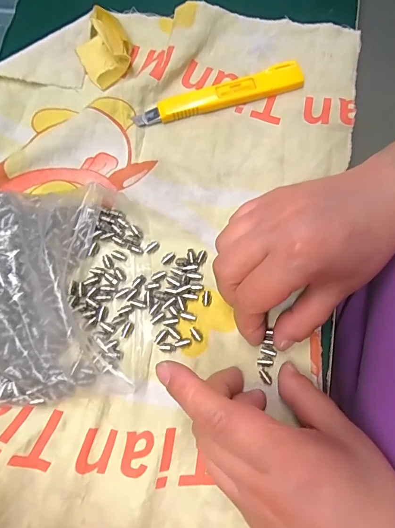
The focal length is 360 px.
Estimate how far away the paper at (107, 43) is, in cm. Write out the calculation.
Edges: (118, 19), (92, 82)
Physical size across the line of sight ≈ 5.3 cm
Size in pixels = √((118 - 92)² + (82 - 19)²) = 68 px
Distance = focal length · physical size / size in pixels = 360 · 5.3 / 68 = 28.1 cm
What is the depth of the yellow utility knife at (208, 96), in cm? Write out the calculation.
Edges: (134, 122), (302, 72)
Physical size across the line of sight ≈ 13.5 cm
Size in pixels = √((302 - 134)² + (122 - 72)²) = 175 px
Distance = focal length · physical size / size in pixels = 360 · 13.5 / 175 = 27.8 cm
